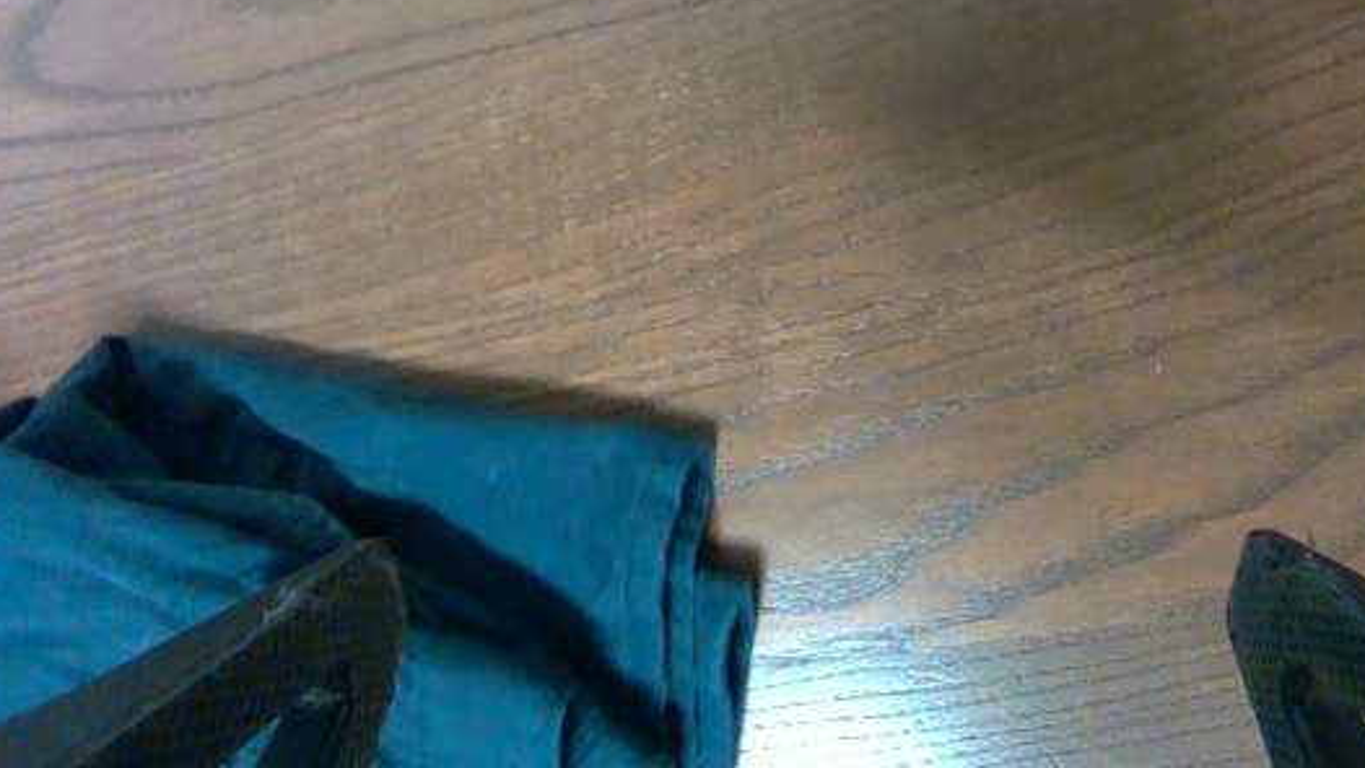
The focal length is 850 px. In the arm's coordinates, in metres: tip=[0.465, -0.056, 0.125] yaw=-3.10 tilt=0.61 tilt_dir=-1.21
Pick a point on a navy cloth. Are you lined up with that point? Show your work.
Navy cloth: pixel (198, 465)
Spot straight below the gripper: (919, 503)
Gap right in the picture ≈ -0.227 m
Gap up in the picture ≈ 0.005 m
Picture right, in the arm's axes = (cos(yaw), sin(yaw)) = (cos(-3.10), sin(-3.10)) = (-0.999, -0.042)
Picture up, in the arm's axes = (-sin(yaw), cos(yaw)) = (0.042, -0.999)
Move = gap right × picture right + gap up × picture up = -0.227 × (-0.999, -0.042) + 0.005 × (0.042, -0.999) = (0.227, 0.005) m
Target = tip + move = (0.465, -0.056) + (0.227, 0.005) = (0.692, -0.051) m
Length of the move = √(0.227² + 0.005²) = 0.227 m
Lined up (within 0.02 m)? 0.227 ≥ 0.02, so no
